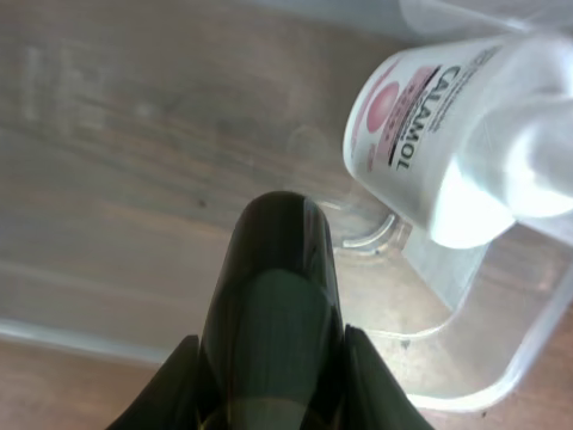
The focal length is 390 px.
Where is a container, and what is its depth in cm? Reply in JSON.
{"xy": [91, 123], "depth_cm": 19.9}
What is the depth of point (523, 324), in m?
0.239
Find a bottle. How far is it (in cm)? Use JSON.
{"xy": [486, 147], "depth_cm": 9.8}
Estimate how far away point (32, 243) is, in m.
0.223
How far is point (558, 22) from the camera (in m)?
0.183
